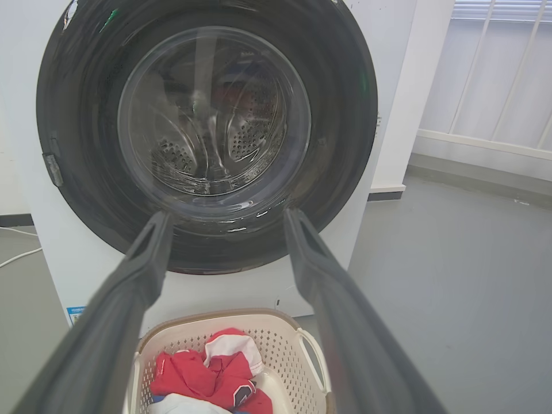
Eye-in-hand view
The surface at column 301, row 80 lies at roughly 0.421 m from the camera.
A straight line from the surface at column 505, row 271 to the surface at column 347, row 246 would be 0.744 m long.
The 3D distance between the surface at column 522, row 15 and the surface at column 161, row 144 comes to 1.960 m.
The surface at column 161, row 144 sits 0.460 m from the camera.
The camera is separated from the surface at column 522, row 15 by 1.457 m.
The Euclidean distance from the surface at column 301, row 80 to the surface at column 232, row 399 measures 0.530 m.
